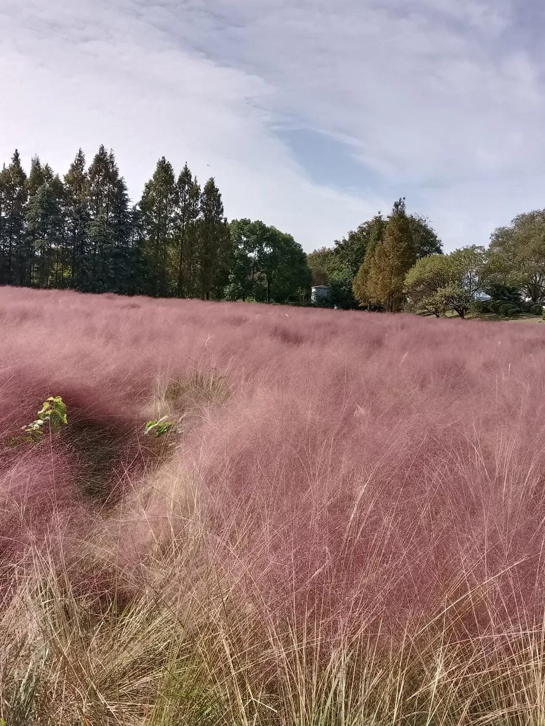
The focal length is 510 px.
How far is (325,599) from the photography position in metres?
1.38

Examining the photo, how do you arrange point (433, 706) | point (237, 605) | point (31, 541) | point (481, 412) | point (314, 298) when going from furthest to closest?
point (314, 298), point (481, 412), point (31, 541), point (237, 605), point (433, 706)

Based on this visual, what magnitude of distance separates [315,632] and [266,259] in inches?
1788

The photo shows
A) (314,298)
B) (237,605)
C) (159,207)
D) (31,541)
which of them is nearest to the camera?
(237,605)

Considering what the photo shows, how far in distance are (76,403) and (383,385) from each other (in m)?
2.26

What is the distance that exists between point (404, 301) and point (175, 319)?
2766cm

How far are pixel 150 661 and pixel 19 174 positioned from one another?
44168mm

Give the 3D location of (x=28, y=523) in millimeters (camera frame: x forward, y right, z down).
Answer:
(1980, -953, 629)

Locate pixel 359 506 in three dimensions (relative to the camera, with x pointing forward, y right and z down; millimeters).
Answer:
(1742, 302, 497)

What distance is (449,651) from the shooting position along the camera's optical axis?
1.26m

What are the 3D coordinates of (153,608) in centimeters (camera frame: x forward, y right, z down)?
(154, -37, 76)

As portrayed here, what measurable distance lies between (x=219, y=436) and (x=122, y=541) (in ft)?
2.82

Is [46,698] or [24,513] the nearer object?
[46,698]

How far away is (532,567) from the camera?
4.70 feet

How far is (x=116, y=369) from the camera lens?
443cm

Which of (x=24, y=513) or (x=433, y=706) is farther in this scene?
(x=24, y=513)

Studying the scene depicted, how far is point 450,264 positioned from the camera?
29.8m

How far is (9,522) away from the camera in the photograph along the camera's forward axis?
197cm

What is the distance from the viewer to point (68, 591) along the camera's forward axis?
1.52 m

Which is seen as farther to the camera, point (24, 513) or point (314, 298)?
point (314, 298)

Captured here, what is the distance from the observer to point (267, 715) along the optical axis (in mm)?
1186

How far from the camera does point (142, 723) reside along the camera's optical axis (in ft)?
3.70

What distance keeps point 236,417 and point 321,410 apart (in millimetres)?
496
